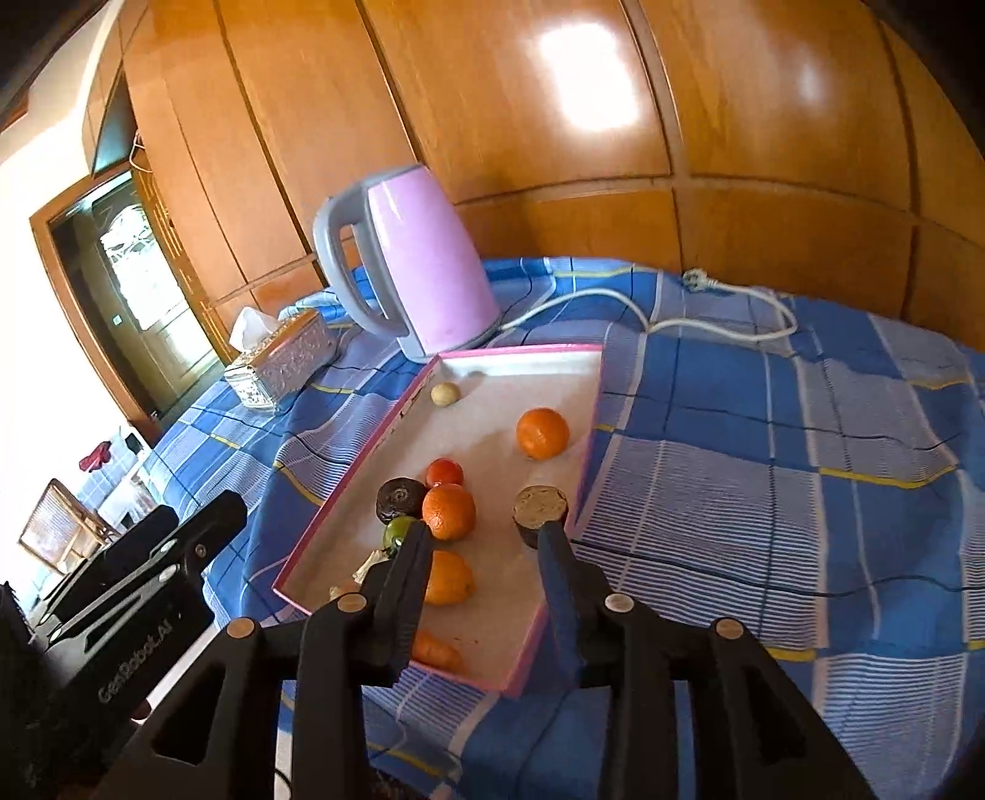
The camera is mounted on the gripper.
Judging by the image, how wide do you think the orange at (542, 429) is? No need to be exact. Reply in plain English.
The span of the orange at (542, 429) from edge to edge is 40 millimeters.
Depth-wise, which is further back, the orange at (542, 429) or the pink electric kettle at (429, 282)? Reply in plain English.
Comparing how far the orange at (542, 429) and the pink electric kettle at (429, 282) are from the camera, the farther is the pink electric kettle.
Guess how far the carrot at (429, 648) is from the lens. No need to be exact. Reply in plain English.
From the viewpoint of this photo, the carrot at (429, 648) is 181 millimeters away.
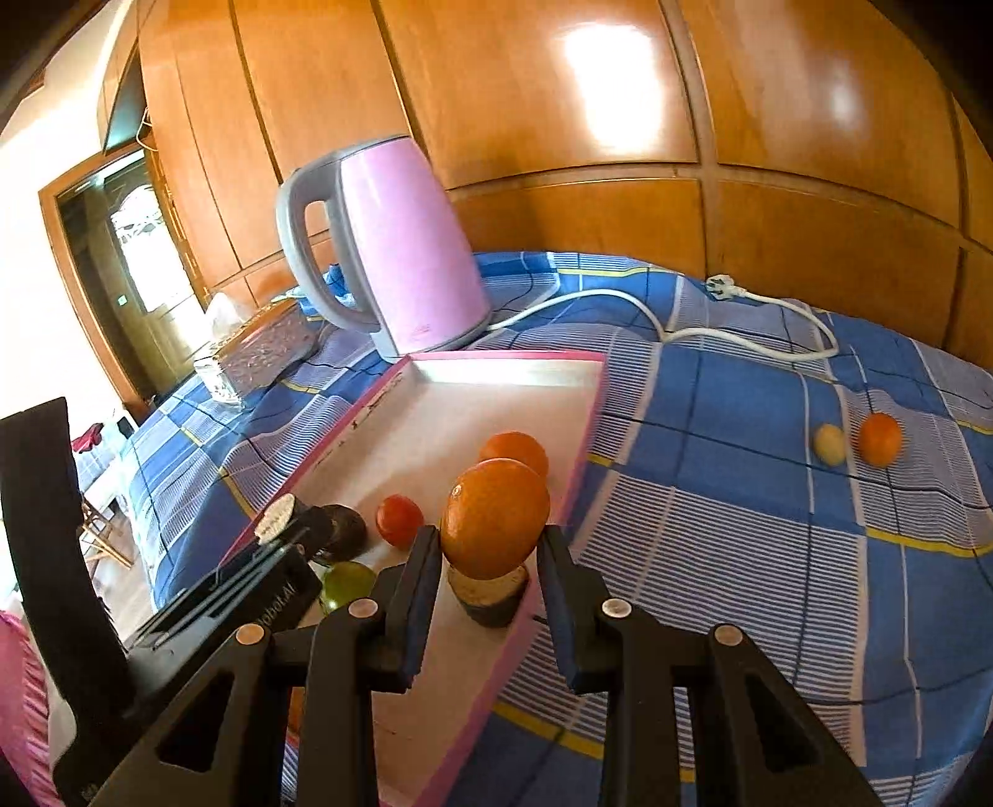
Judging by the image, how wide do you think the yellowish fruit at (494, 516) is? No need to be exact. Reply in plain English.
The span of the yellowish fruit at (494, 516) from edge to edge is 30 millimeters.
Depth-wise, which is further back, the red tomato at (398, 516) or the yellowish fruit at (494, 516)? Reply in plain English.
Comparing how far the red tomato at (398, 516) and the yellowish fruit at (494, 516) are from the camera, the farther is the red tomato.
Guess how far the blue checked cloth at (708, 514) is from the lens. No need to be exact. Reply in plain English.
From the viewpoint of this photo, the blue checked cloth at (708, 514) is 188 millimeters away.
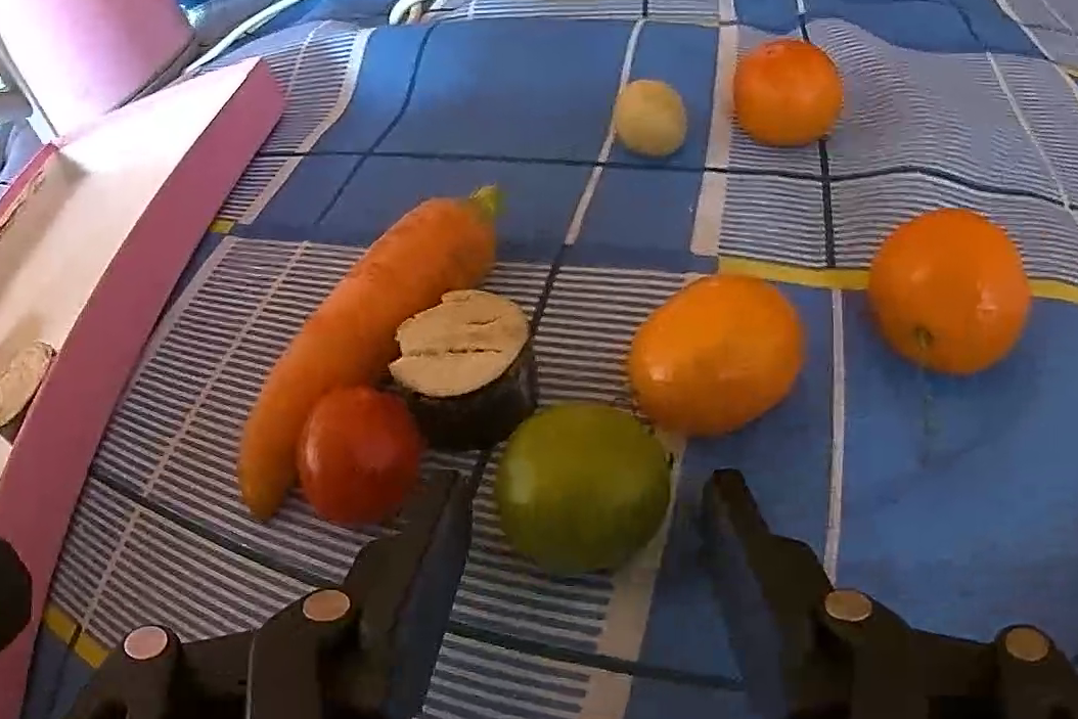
Judging by the image, how wide do you think the small pale fruit at (652, 121) is? No need to be exact. Reply in plain English.
The span of the small pale fruit at (652, 121) from edge to edge is 25 millimeters.
Depth-wise, which is further back, the carrot at (442, 245) or the small pale fruit at (652, 121)? Reply in plain English.
Comparing how far the carrot at (442, 245) and the small pale fruit at (652, 121) are from the camera, the farther is the small pale fruit.
Guess how far the red tomato at (362, 444) is from the lens. No need to be exact. Reply in plain English.
From the viewpoint of this photo, the red tomato at (362, 444) is 123 millimeters away.
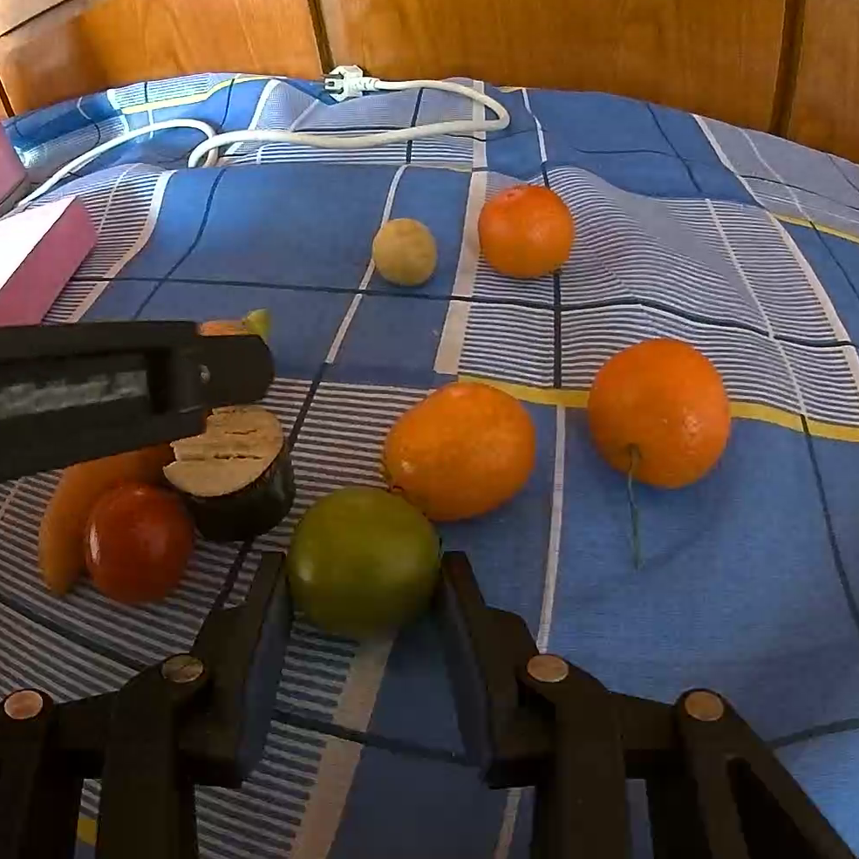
Depth-wise, which is further back, the yellow fruit at (80, 485) or the small pale fruit at (405, 248)? Reply in plain English.
Comparing how far the yellow fruit at (80, 485) and the small pale fruit at (405, 248) are from the camera, the farther is the small pale fruit.
Guess how far the tomato at (139, 536) is from the lens. No need to be exact. Reply in plain English.
From the viewpoint of this photo, the tomato at (139, 536) is 120 millimeters away.
